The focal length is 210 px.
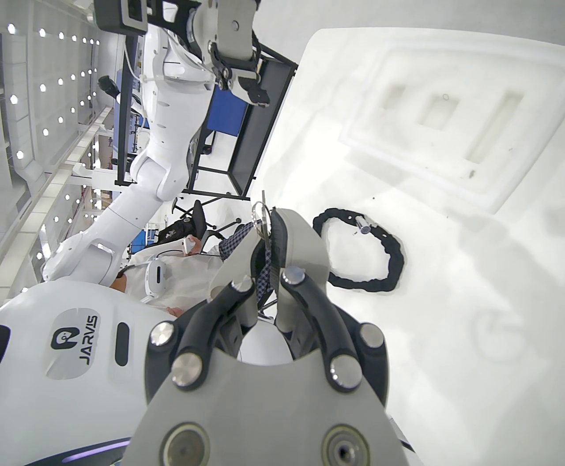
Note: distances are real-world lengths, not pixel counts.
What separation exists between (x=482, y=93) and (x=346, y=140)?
0.813ft

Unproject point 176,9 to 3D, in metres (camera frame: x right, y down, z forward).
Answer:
(-0.110, -0.245, 0.220)

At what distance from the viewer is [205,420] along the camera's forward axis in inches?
1.89

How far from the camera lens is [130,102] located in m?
0.916

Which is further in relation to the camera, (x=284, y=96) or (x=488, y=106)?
(x=284, y=96)

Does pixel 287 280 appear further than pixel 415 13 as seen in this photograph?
No

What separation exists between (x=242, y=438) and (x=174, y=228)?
8.377 ft

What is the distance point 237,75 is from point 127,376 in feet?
1.354

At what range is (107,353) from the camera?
0.287m

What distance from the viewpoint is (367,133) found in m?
0.421

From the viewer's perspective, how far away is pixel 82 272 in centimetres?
42.3

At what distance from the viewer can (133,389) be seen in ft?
0.916

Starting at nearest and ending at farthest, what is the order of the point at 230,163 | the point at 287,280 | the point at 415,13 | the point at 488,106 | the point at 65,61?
the point at 287,280 < the point at 488,106 < the point at 415,13 < the point at 230,163 < the point at 65,61

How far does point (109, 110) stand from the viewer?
17.298ft

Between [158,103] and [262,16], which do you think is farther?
[262,16]

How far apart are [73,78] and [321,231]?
673.9 centimetres

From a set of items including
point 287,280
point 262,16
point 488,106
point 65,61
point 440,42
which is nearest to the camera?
point 287,280

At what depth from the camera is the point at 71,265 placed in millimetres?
413

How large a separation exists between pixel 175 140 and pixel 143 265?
2.243ft

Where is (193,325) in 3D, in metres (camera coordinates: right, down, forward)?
(-0.026, 0.032, 0.068)

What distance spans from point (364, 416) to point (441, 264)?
368 millimetres

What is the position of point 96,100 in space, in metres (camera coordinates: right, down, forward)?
(-4.567, -3.203, 5.102)

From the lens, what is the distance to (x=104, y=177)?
4636mm
